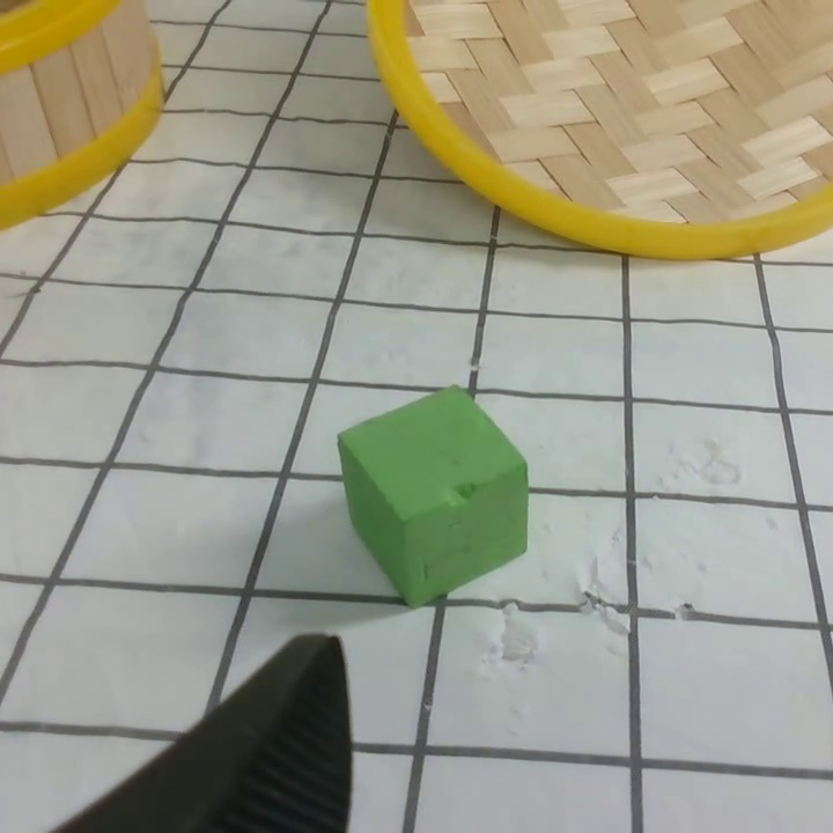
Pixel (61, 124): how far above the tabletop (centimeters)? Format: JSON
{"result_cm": 2.7}
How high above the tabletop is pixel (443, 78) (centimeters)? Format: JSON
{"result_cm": 3.3}
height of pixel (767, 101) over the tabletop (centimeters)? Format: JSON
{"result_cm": 1.6}
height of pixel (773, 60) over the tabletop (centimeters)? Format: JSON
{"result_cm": 2.4}
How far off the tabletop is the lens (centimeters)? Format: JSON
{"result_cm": 21.3}
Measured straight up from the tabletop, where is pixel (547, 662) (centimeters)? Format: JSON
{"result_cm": 0.0}
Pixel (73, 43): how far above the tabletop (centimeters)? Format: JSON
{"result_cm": 5.1}
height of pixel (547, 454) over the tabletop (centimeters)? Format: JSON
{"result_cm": 0.0}
